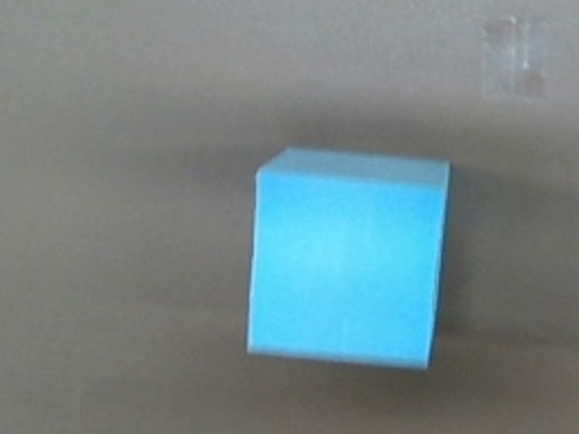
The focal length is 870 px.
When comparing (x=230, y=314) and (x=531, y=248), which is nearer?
(x=531, y=248)

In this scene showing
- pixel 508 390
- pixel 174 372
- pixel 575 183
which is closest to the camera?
pixel 575 183

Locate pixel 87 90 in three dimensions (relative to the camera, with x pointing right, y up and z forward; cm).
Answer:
(-7.7, 4.9, 35.4)

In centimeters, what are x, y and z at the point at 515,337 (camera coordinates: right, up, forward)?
(9.3, -5.0, 34.5)

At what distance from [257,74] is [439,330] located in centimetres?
12.6

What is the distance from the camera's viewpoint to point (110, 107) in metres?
0.354

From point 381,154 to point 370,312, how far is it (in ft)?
0.242

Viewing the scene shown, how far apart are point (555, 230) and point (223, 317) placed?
0.461 ft

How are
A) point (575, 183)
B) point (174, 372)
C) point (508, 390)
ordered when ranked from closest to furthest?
point (575, 183) → point (508, 390) → point (174, 372)

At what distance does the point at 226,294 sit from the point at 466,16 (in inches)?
5.83

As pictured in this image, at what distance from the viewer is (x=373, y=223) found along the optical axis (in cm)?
28.8

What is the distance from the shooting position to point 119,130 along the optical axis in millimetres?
355

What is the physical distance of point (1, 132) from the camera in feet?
1.197

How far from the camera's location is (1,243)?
37.6 cm

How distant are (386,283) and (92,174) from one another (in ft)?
0.449

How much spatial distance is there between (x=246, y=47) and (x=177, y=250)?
87 mm

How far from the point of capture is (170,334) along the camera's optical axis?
37.2 cm

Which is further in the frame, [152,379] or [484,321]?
[152,379]

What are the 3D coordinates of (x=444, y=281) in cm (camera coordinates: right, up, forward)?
(6.3, -2.6, 34.5)

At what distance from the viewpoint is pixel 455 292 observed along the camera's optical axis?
346 mm

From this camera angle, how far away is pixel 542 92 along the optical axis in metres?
0.321

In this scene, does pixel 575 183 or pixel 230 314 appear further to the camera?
pixel 230 314

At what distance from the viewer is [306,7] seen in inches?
13.04
